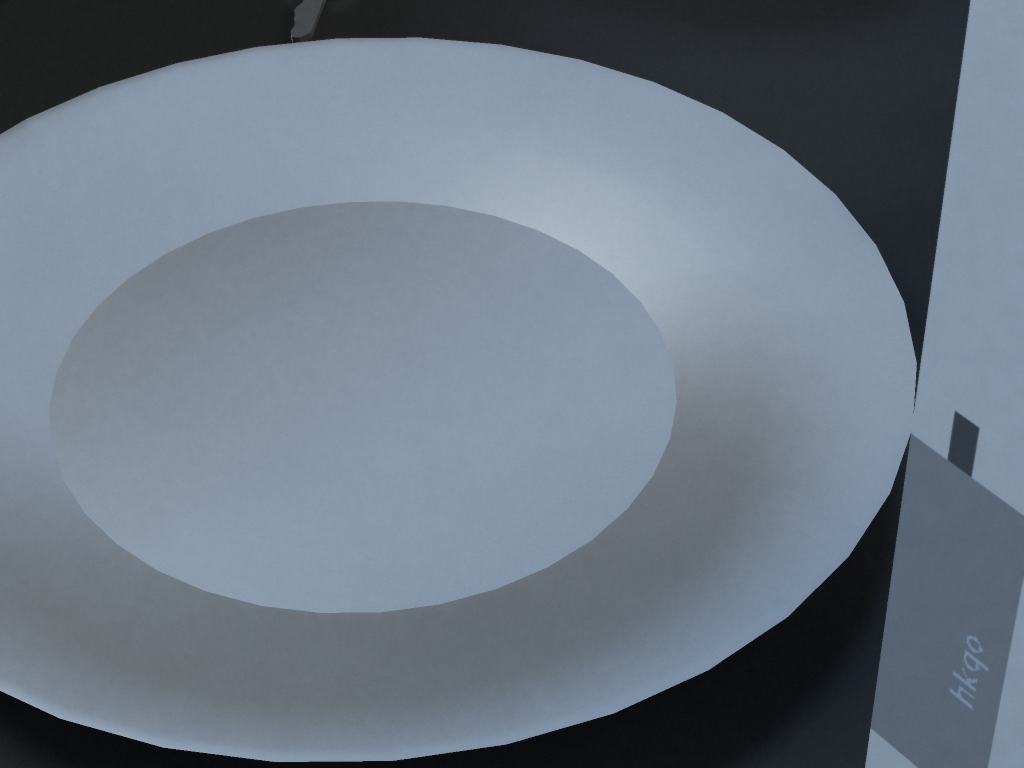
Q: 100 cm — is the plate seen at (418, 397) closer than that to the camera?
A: Yes.
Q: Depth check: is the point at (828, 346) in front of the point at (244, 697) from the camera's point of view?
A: No.
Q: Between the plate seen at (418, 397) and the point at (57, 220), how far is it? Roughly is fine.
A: 11 cm.
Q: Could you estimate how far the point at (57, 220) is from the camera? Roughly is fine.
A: 60 cm.
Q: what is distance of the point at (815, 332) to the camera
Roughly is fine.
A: 56 cm.
